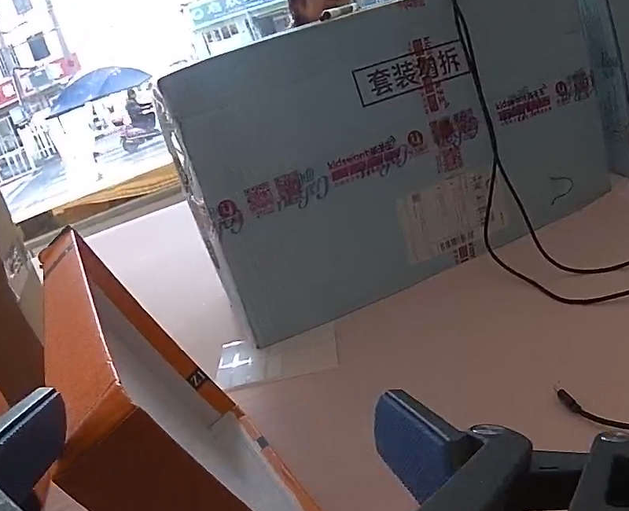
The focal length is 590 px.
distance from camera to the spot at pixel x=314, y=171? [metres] 0.560 m or so.
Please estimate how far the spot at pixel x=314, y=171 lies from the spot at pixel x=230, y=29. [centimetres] 362.9 cm
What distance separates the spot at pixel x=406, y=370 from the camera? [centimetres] Depth: 49.4 cm.
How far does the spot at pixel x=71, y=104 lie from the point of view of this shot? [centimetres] It's 367.6 cm away.
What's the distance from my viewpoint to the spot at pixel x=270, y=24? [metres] Somewhere near 3.880 m.
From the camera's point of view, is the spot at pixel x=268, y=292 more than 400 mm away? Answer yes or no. Yes
